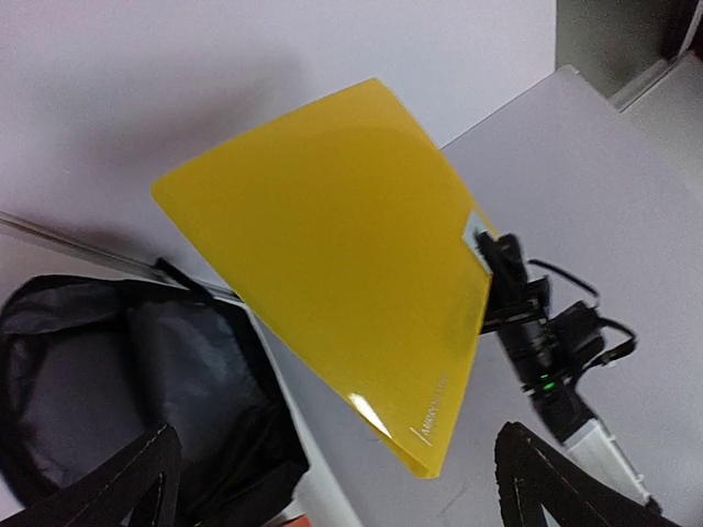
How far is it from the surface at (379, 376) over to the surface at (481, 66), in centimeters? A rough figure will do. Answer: 66 centimeters
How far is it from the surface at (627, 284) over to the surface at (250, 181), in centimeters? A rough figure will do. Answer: 72 centimeters
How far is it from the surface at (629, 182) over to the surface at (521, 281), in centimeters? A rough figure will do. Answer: 52 centimeters
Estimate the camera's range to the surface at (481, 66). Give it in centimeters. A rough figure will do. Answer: 64 centimeters
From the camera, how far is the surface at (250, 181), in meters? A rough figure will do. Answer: 0.22 meters
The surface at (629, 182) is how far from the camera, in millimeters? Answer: 620 millimeters
